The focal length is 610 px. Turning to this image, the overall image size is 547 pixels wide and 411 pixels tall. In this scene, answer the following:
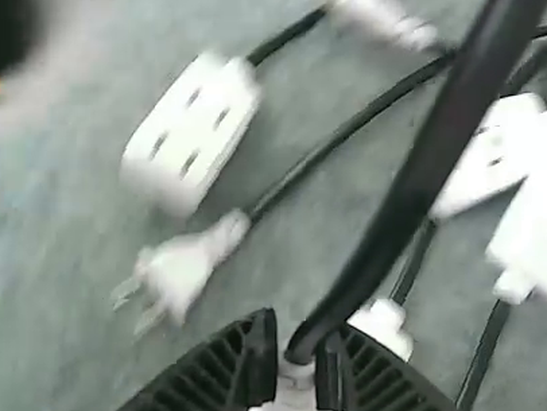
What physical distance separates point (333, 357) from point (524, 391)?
0.117 meters

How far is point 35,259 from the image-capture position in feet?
0.810

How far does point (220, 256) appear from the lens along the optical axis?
9.29 inches

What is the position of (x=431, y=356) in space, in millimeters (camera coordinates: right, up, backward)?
(56, -54, -209)

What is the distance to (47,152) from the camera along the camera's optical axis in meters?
0.266

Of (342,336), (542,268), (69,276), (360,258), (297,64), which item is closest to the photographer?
(360,258)

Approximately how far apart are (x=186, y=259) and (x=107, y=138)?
6.9 centimetres

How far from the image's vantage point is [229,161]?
0.831 ft

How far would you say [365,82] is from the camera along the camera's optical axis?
0.261m

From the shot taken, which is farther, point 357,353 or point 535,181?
point 535,181

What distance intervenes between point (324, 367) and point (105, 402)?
0.421 ft

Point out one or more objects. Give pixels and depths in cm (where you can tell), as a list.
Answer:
- outlet block (190,134): 23.1 cm
- black cord (435,140)
- loose two-prong plug (173,276): 22.9 cm

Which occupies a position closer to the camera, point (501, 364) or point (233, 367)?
point (233, 367)

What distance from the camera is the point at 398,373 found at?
10.8 centimetres

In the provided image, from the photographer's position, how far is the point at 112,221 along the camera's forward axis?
24.9cm

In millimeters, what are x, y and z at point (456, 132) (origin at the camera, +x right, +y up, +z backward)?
(24, 10, -78)

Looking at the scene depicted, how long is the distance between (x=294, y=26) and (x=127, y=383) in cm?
16.6

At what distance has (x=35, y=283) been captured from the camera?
24.2 cm
